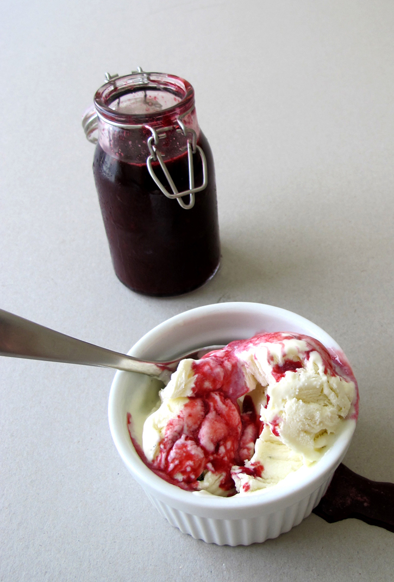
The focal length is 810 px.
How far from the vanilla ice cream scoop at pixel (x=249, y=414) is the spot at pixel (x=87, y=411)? 8.3 centimetres
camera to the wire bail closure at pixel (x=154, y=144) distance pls 33.6 centimetres
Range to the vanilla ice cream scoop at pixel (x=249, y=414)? 30.1 centimetres
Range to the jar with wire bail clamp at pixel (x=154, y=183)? 34.6 centimetres
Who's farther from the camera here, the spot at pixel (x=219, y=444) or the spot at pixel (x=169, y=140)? the spot at pixel (x=169, y=140)
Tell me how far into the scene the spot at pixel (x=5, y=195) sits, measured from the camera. 48.1 centimetres
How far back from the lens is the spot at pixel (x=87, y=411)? 35.1 centimetres
